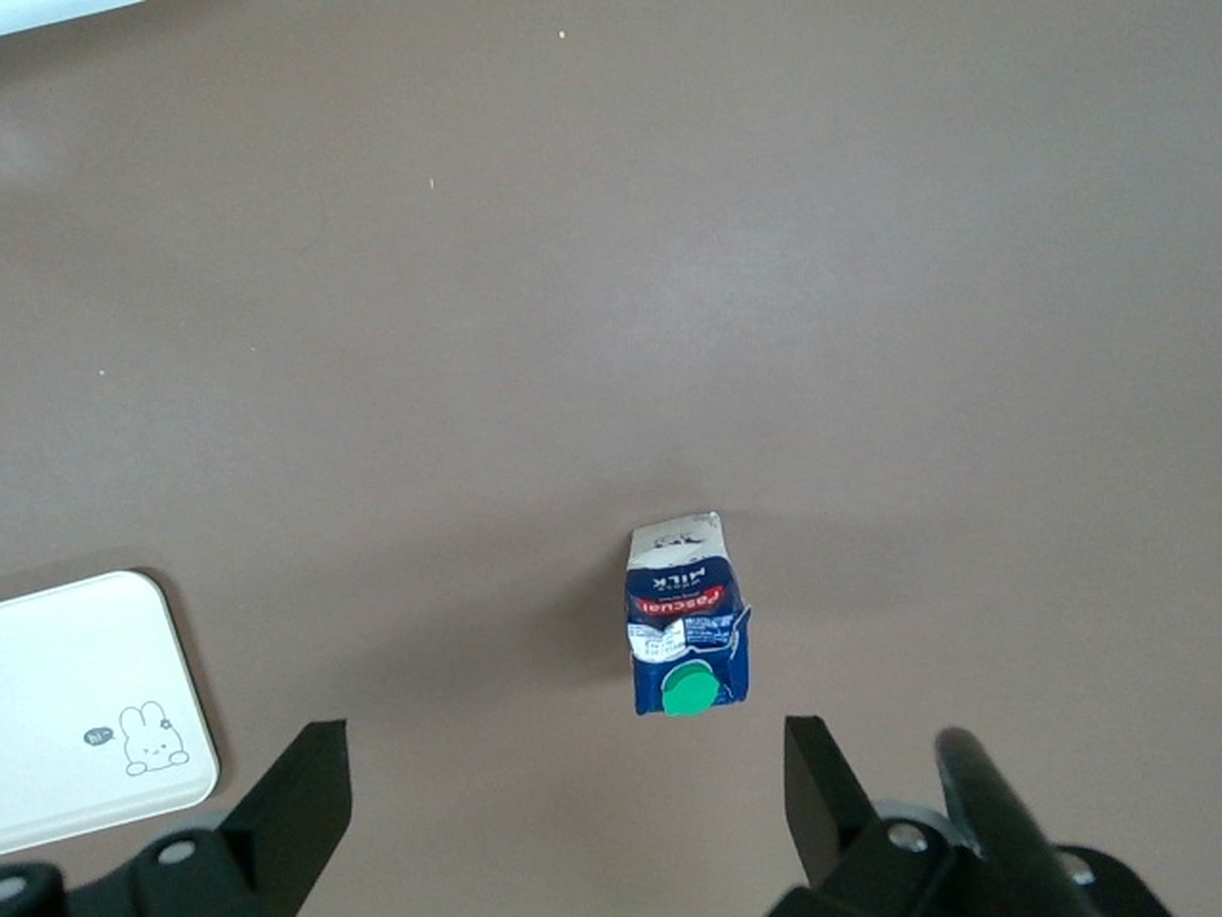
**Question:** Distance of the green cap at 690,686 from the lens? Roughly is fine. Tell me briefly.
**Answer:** The range from the camera to the green cap at 690,686 is 0.43 metres.

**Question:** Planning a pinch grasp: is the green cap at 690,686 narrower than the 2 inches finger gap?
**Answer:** yep

